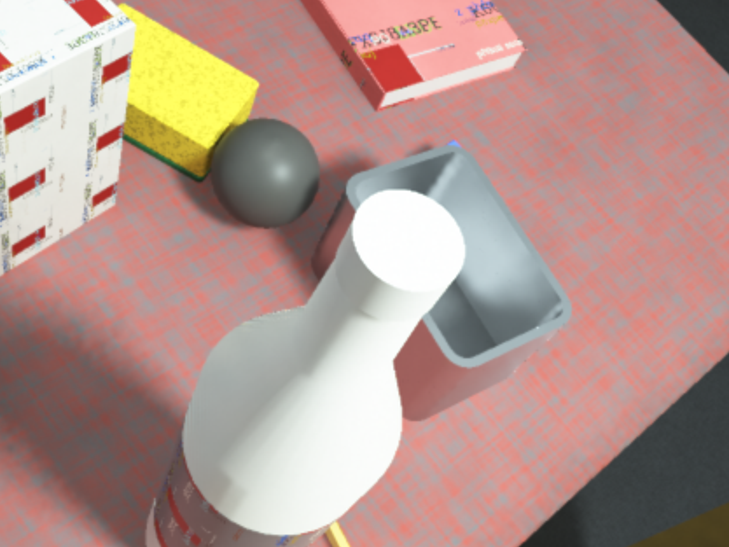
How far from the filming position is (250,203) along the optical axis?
1.766 feet

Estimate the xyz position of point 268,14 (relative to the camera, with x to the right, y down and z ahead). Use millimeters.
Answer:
(-70, -188, 677)

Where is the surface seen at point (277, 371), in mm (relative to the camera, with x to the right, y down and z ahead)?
(-27, 31, 284)

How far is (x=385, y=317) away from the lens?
9.35 inches

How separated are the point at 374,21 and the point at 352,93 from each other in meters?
0.06

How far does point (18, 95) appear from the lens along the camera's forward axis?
0.41 meters

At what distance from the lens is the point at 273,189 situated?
21.02 inches

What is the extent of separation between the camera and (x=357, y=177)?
1.714 ft

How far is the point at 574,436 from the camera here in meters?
0.58

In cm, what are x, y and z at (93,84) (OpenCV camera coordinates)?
(-13.0, -9.0, 44.4)

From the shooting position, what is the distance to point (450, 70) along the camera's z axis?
2.213 feet

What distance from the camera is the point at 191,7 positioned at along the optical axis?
0.66 meters

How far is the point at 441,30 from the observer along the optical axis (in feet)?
2.27
